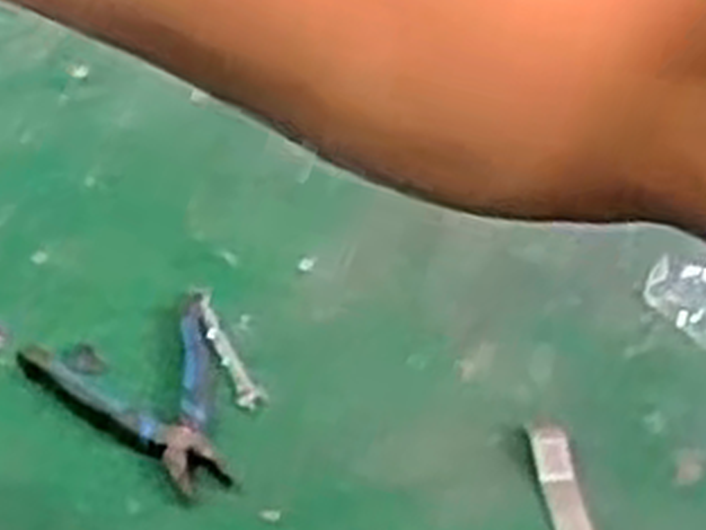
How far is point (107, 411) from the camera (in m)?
1.051
